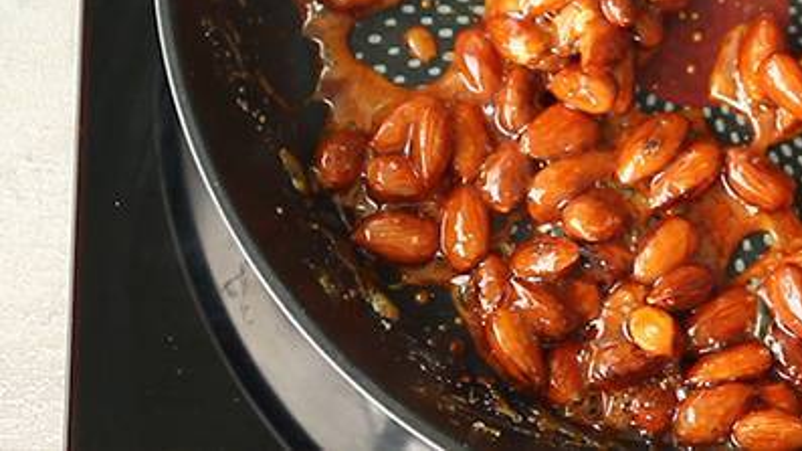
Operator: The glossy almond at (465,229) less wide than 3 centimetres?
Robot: Yep.
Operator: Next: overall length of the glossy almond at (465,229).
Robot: 2.2 centimetres.
